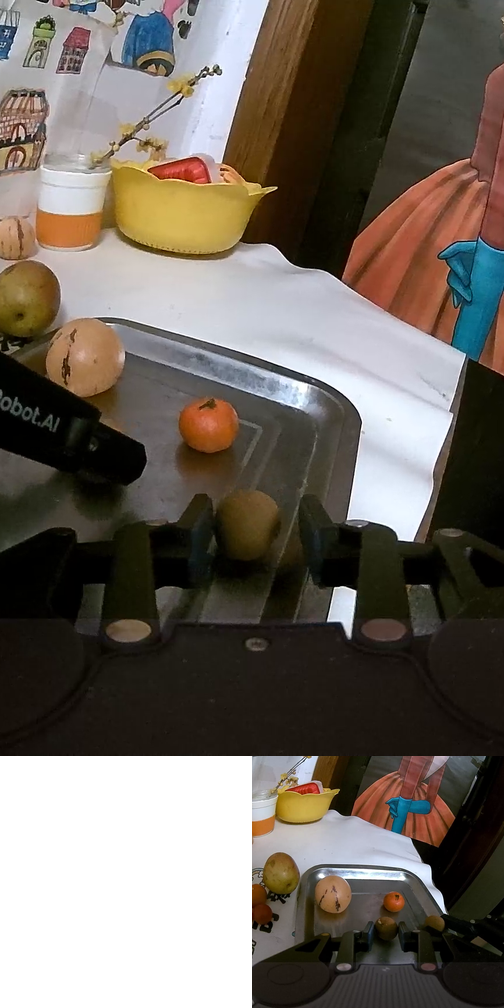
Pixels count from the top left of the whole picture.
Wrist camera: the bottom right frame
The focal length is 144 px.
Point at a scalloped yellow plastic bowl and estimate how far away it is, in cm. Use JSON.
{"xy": [305, 806], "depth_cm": 27.2}
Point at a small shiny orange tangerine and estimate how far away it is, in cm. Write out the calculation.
Position in the image: (394, 902)
Edge pixels: (383, 902), (404, 902)
Apparent size = 404 - 383 = 21 px
True size ≈ 3.0 cm
Distance from the camera = focal length × true size / apparent size = 144 × 3.0 / 21 = 20.6 cm
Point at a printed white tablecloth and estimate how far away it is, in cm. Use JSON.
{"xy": [350, 839], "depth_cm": 34.0}
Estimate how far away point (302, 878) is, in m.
0.179
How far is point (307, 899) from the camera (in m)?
0.160
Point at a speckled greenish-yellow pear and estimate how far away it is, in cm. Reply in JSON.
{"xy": [281, 873], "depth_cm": 13.1}
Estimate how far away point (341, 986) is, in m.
0.046
